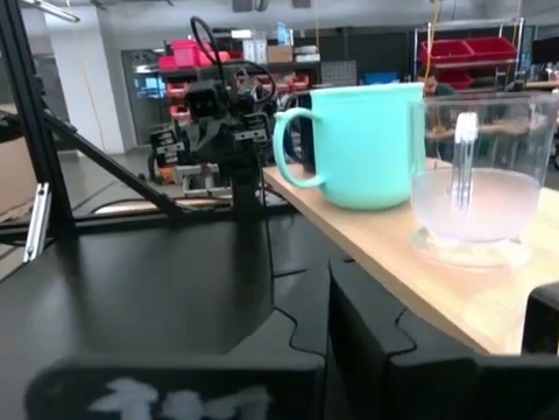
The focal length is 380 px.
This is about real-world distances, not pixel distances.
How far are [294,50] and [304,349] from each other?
6.291 feet

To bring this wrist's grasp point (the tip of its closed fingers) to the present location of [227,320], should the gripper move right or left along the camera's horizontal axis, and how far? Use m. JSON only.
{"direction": "left", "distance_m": 0.074}

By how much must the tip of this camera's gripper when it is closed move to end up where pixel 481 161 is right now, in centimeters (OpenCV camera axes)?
(7.7, -4.0, 5.7)

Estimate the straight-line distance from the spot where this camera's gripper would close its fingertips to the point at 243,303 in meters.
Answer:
0.38

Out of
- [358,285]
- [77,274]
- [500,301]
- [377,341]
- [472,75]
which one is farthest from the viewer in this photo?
[472,75]

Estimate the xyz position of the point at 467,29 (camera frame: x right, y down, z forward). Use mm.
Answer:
(1550, -1482, 3034)

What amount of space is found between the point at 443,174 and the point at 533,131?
0.04 meters

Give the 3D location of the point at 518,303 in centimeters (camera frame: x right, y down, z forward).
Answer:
(10.1, 4.0, 15.5)

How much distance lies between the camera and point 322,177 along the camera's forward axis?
0.956ft

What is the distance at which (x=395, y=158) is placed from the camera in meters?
0.27

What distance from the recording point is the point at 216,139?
56.0 centimetres

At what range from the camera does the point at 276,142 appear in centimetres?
27.2

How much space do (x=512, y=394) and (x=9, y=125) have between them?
0.89 metres

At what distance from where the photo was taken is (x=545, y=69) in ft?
8.17

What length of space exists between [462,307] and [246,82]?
0.58m

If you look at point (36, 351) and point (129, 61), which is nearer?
point (36, 351)

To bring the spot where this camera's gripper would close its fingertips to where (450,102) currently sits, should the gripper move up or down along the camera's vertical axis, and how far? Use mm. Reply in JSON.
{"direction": "up", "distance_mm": 68}

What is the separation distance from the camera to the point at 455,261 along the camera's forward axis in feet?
0.62

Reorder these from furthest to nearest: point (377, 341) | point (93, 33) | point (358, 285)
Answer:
point (93, 33) → point (358, 285) → point (377, 341)

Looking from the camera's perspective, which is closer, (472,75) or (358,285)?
(358,285)

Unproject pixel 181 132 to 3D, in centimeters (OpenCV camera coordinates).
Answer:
(-15.0, -11.9, 58.3)

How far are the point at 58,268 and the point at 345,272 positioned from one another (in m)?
0.63

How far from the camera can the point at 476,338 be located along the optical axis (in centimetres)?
13.7

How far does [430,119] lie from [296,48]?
1809 mm

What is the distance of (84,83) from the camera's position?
4.09 m

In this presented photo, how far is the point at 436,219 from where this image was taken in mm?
188

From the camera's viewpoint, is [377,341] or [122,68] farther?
[122,68]
